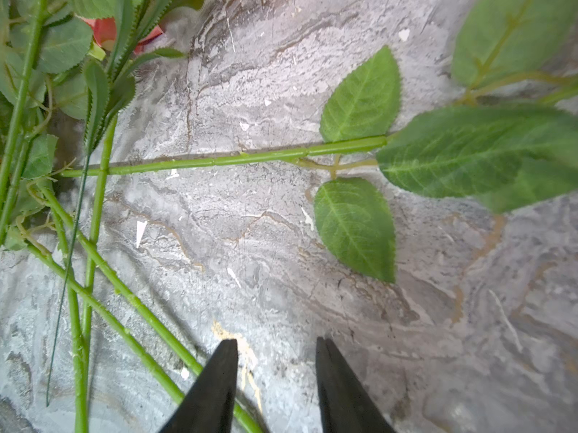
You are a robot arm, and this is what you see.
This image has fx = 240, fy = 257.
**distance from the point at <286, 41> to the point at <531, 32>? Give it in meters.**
Close to 0.113 m.

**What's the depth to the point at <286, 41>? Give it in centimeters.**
Roughly 14.8 cm from the viewpoint.

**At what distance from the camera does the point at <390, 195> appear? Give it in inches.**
4.8 in or so.

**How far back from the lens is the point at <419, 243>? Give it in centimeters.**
Around 11.5 cm.

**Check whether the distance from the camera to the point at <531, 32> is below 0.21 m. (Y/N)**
Y.

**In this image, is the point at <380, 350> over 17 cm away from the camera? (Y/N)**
N.

